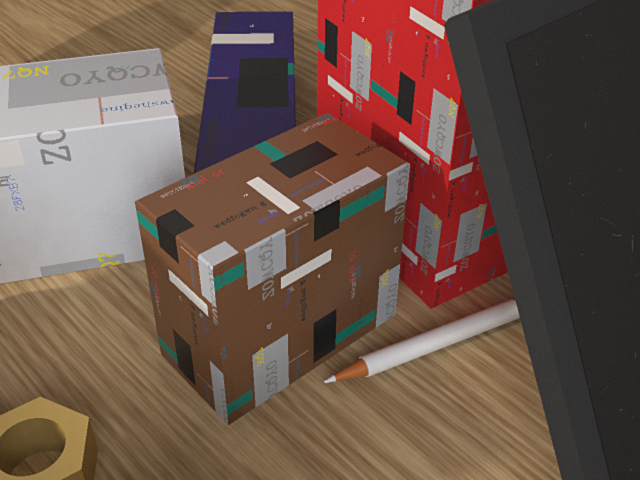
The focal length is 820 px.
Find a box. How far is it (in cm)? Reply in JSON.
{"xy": [274, 260], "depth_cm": 28.9}
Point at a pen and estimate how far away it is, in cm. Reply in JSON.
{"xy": [429, 341], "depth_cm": 34.8}
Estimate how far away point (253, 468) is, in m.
0.31
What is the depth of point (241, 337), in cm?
29.9
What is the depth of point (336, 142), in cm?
32.5
